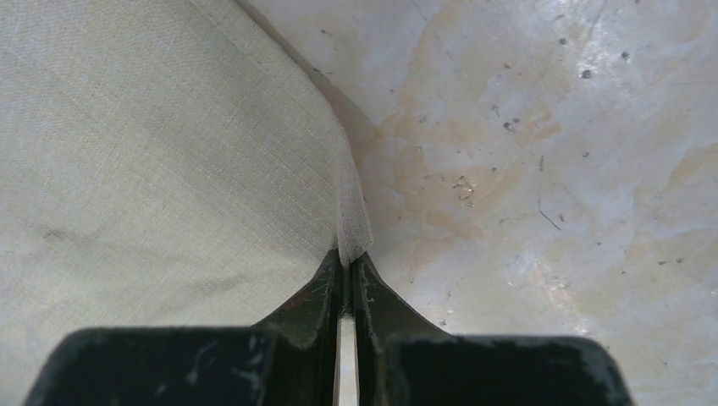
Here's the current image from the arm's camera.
depth to the point at [564, 390] ... 1.2 inches
the point at [551, 238] distance from lens ... 5.3 inches
farther object (the point at [292, 354] | the point at [698, 203]) ... the point at [698, 203]
the point at [662, 367] distance to camera ... 6.3 inches
